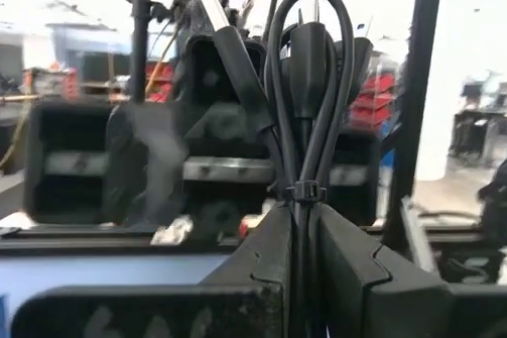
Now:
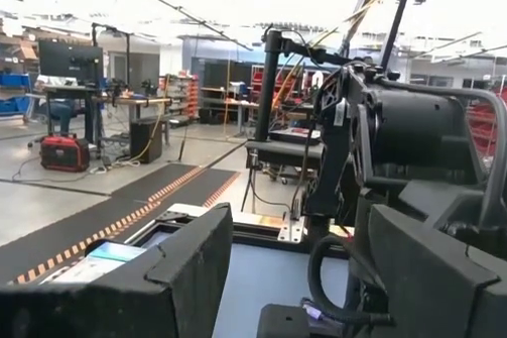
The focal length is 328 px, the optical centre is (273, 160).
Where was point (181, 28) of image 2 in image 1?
[48, 14]
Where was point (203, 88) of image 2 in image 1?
[83, 84]
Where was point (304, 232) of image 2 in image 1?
[187, 230]
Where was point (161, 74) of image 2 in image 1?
[25, 68]
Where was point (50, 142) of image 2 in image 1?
out of view
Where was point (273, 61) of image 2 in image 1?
[143, 27]
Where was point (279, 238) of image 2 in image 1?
[154, 242]
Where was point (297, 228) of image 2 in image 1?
[179, 227]
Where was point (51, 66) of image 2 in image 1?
out of view
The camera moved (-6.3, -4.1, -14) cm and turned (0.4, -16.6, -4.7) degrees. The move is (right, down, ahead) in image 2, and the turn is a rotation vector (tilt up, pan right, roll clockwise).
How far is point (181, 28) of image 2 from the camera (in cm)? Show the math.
Same point in image 1: (48, 14)
Lens distortion: small
Corrected for the turn = (48, 14) rotated by (-0.4, 16.6, 4.7) degrees = (178, 23)
Disparity in y = 23 - 28 = -5 px, too small to triangulate
Estimated depth ≈ 524.8 cm
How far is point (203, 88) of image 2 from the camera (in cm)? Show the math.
Same point in image 1: (83, 84)
Lens distortion: small
Corrected for the turn = (83, 84) rotated by (-0.4, 16.6, 4.7) degrees = (200, 84)
Disparity in y = 84 - 88 = -4 px, too small to triangulate
Estimated depth ≈ 545.7 cm
